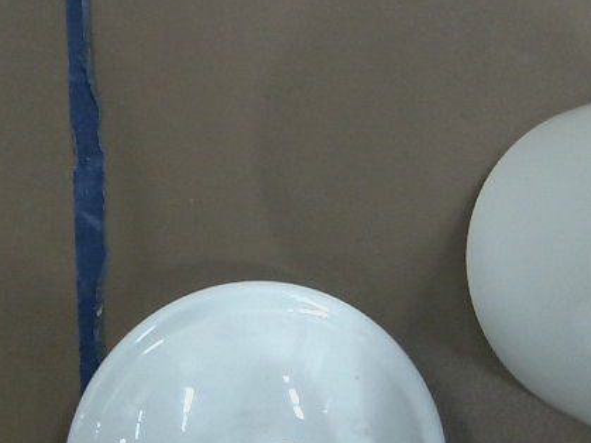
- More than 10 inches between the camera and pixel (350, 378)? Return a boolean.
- False
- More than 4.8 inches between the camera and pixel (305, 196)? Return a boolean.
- True
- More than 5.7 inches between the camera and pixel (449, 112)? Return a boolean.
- True
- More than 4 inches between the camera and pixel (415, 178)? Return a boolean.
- True
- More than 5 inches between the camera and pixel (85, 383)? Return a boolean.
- True
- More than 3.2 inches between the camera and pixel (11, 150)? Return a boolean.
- True
